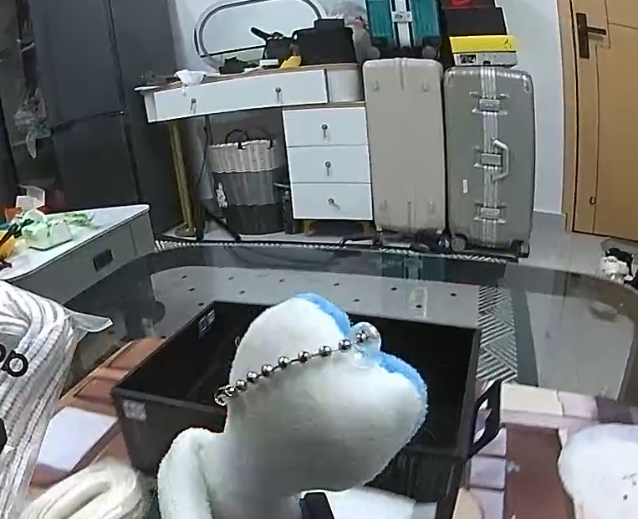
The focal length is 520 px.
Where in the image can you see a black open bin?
(451,395)

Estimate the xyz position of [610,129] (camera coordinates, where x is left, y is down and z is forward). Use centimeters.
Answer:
(-136.9, -68.2, 209.1)

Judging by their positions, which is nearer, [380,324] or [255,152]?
[380,324]

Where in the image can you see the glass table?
[632, 321]

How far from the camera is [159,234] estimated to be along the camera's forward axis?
8.064ft

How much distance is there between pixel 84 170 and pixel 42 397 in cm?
252.9

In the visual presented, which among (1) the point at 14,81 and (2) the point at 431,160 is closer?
(2) the point at 431,160

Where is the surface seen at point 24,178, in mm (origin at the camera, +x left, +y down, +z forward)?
(1651, -551, 2610)

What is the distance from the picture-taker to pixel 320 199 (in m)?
2.169

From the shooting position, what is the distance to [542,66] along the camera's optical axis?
2.108 meters

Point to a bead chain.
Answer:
[287, 362]

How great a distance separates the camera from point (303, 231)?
7.510ft

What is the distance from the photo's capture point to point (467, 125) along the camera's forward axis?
1.858 m

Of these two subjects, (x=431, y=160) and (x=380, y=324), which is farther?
(x=431, y=160)

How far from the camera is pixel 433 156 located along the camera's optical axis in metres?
1.955

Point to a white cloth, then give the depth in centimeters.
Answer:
(615, 491), 24.9 centimeters

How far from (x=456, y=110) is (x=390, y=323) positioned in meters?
1.740

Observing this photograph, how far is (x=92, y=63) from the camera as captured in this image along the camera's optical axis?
2.162 m

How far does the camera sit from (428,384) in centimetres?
30.6

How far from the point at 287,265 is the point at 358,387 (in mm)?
612

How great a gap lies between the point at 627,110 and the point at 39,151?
2.974 meters
